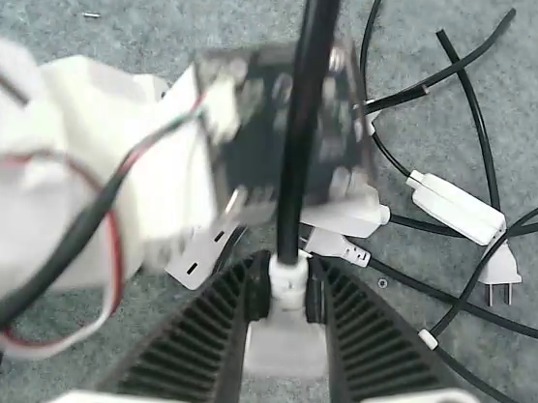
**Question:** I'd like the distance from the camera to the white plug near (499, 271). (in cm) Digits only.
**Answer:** 27.5

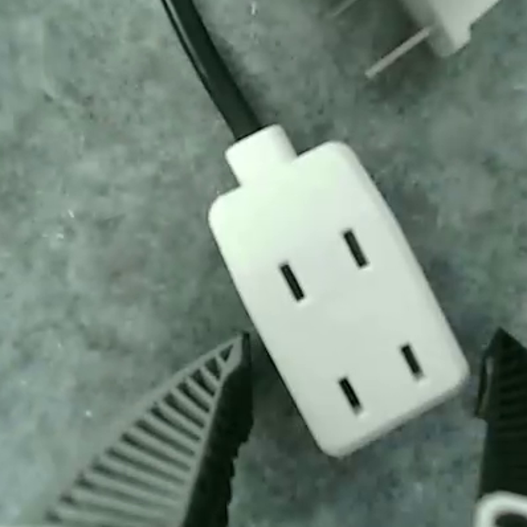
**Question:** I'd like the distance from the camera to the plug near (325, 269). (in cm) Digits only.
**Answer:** 8.2

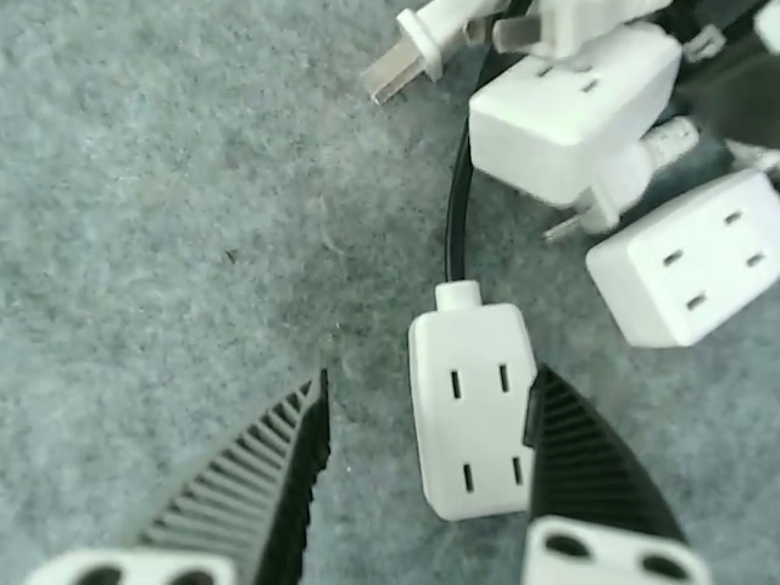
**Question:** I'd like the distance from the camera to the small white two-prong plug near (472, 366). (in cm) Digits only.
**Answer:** 11.6

